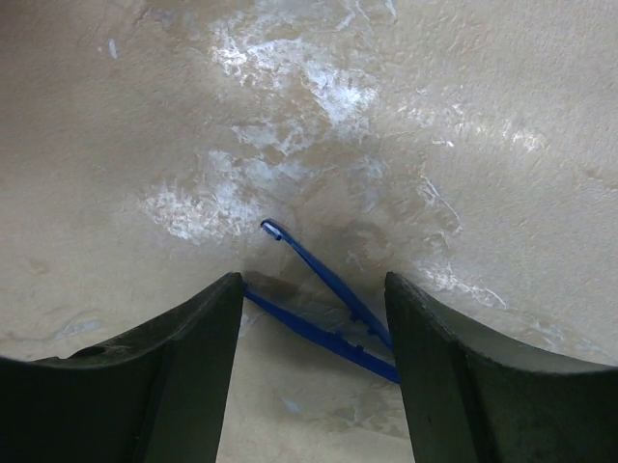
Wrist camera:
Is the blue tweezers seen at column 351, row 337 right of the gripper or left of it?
Should be right.

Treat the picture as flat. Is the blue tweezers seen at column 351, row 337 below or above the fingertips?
In the picture, the blue tweezers seen at column 351, row 337 is below the fingertips.

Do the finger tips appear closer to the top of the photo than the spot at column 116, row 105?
No.

